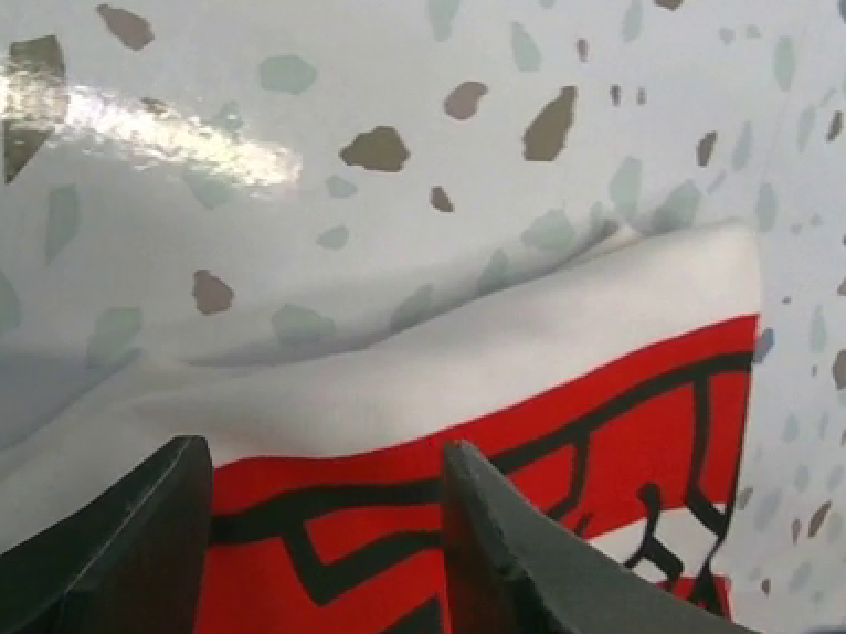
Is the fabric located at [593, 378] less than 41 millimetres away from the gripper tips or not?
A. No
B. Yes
A. No
